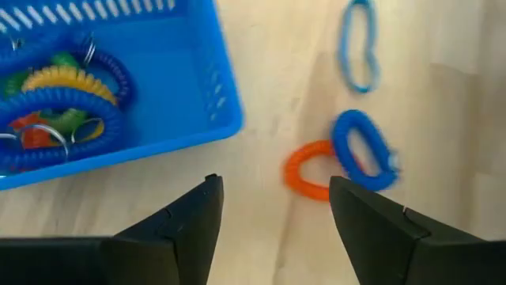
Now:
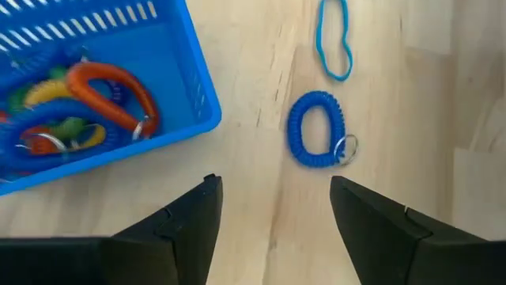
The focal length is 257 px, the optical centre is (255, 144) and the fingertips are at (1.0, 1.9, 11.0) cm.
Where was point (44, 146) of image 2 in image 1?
[39, 140]
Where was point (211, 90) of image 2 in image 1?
[234, 92]
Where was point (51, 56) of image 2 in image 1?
[56, 40]
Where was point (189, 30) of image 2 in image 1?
[213, 23]
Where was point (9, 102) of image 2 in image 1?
[4, 86]
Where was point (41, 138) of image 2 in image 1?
[36, 130]
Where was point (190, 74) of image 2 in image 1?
[208, 72]
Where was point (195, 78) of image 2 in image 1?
[214, 79]
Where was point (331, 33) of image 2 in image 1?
[357, 42]
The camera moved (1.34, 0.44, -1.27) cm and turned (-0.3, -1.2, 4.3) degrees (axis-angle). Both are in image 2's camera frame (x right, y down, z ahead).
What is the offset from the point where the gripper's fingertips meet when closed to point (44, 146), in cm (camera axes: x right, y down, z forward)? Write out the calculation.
Same point in image 1: (39, 140)
Lens distortion: small
Corrected for the turn = (39, 140) rotated by (0.3, 1.2, -4.3) degrees = (48, 154)
Disparity in y = 154 − 146 = 8 px, too small to triangulate
Estimated depth ≈ 15.8 cm
Right of the camera = (x − centre x) × depth / focal length = (44 − 255) × 15.8 / 257 = -13.0 cm
Down from the camera = (y − centre y) × depth / focal length = (146 − 144) × 15.8 / 257 = 0.1 cm
Offset = (right, down, depth) − fingertips = (-13.0, 0.1, 15.8) − (1.0, 1.9, 11.0) = (-14.0, -1.8, 4.8) cm
Between the fingers? no
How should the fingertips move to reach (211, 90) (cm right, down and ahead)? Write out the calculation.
Same point in image 1: (234, 92)
Lens distortion: small
Corrected for the turn = (234, 92) rotated by (0.3, 1.2, -4.3) degrees = (236, 92)
Disparity in x = 236 − 211 = 25 px
Pixels from centre = 236 − 255 = -19 px
Depth = (focal length × move right − pixels from centre × move ahead) / disparity = (257 × 1.34 − (-19) × (-1.27)) / 25 = (344.38 − 24.13) / 25 = 320.25 / 25 = 12.8 cm
Right of the camera = (x − centre x) × depth / focal length = (211 − 255) × 12.8 / 257 = -2.2 cm
Down from the camera = (y − centre y) × depth / focal length = (90 − 144) × 12.8 / 257 = -2.7 cm
Offset = (right, down, depth) − fingertips = (-2.2, -2.7, 12.8) − (1.0, 1.9, 11.0) = (-3.2, -4.6, 1.8) cm
Between the fingers? no
